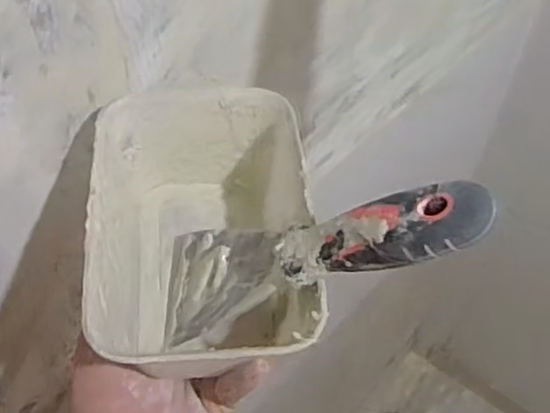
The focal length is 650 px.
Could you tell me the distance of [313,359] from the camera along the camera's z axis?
5.742 feet

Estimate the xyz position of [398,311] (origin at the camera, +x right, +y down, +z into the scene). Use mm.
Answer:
(333, 284, 1785)

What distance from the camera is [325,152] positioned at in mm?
727

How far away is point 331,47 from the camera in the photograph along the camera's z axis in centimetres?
61.7

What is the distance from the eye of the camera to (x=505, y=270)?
1.64 m

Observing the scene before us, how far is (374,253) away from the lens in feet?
0.96

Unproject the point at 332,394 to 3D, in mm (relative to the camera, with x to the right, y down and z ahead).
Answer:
(152, 494, 1730)

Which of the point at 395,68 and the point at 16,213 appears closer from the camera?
the point at 16,213

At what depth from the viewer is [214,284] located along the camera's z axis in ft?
1.22

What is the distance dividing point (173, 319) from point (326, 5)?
0.32m

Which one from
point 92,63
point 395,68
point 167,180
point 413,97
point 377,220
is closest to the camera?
point 377,220

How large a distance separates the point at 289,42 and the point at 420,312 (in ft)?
4.41

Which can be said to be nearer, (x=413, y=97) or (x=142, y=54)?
(x=142, y=54)

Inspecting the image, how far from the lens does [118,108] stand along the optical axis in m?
0.40

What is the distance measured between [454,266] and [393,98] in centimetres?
101.9

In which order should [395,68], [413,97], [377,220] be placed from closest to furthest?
[377,220] → [395,68] → [413,97]

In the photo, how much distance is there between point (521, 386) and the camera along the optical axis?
5.419 feet

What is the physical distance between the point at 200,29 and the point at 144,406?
0.25m

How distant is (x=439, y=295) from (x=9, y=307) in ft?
4.76

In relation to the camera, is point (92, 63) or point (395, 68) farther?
point (395, 68)

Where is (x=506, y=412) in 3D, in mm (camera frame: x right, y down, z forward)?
(585, 520, 1684)

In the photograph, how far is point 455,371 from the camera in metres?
1.75

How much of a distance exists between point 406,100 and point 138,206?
1.568 feet
